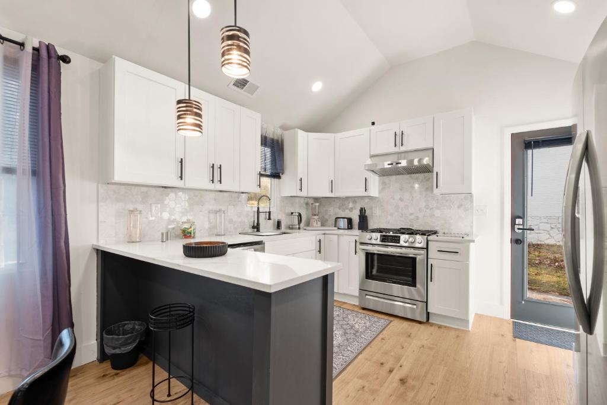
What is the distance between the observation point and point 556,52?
9.73 ft

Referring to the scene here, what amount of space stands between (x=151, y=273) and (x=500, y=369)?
2.93 m

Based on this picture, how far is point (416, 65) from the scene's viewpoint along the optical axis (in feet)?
13.5

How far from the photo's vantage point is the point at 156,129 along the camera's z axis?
2527mm

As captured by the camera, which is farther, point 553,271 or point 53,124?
point 553,271

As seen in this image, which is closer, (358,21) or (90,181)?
(90,181)

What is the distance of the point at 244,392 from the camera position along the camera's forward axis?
1701mm

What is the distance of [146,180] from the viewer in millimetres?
2459

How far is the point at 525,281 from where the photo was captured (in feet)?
10.8

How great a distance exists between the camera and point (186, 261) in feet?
5.41

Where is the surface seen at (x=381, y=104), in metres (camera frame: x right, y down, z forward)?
(1.19, -1.49, 4.41)

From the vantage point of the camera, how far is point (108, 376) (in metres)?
2.20

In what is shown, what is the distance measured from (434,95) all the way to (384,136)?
0.90 m

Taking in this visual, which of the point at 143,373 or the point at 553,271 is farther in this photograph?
the point at 553,271

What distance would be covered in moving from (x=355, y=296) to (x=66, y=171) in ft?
11.1

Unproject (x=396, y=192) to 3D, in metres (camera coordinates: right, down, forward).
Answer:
(1.33, -0.14, 4.16)

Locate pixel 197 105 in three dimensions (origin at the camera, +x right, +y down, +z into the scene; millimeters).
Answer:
(-596, -544, 1632)

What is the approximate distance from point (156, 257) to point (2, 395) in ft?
5.09

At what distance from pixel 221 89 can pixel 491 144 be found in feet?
10.7

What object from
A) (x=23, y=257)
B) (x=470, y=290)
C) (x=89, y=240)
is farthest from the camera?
(x=470, y=290)

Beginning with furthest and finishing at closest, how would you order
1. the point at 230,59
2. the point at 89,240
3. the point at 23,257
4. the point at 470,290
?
the point at 470,290 → the point at 89,240 → the point at 23,257 → the point at 230,59

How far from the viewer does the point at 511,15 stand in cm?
271

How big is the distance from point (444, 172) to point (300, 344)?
9.44 ft
